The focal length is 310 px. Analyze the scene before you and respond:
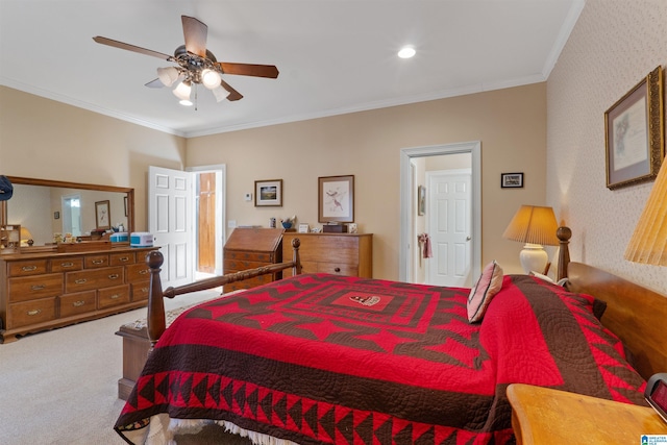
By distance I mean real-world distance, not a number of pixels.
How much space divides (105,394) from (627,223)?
3264 mm

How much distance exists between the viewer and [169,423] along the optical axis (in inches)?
55.8

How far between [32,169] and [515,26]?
5.15 meters

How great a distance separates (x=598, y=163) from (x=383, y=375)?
1.72 metres

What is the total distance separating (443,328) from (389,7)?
2.18 m

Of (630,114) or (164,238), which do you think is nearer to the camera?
(630,114)

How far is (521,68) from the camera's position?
3.02 meters

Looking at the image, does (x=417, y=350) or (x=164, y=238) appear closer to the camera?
(x=417, y=350)

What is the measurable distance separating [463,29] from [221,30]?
193 centimetres

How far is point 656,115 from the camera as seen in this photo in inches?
46.5

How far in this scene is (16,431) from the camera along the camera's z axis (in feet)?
5.75

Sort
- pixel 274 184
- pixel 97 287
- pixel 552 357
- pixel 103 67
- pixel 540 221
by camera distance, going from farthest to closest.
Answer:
pixel 274 184 > pixel 97 287 > pixel 103 67 > pixel 540 221 > pixel 552 357

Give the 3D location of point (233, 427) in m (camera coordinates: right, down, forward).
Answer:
(-0.42, 0.87, 1.29)

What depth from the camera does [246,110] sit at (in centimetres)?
430

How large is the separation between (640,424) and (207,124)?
544 cm

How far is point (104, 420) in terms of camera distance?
1.87 m

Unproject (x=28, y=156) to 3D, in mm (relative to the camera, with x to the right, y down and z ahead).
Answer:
(-3525, -759, 3527)

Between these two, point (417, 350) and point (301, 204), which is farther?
point (301, 204)

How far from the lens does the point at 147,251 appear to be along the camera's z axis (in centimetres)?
423

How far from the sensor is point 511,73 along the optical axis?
313 cm

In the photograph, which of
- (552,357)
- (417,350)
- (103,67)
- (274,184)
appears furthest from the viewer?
(274,184)

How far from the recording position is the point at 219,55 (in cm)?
285

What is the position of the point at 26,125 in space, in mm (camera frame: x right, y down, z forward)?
(-3515, -1110, 3494)
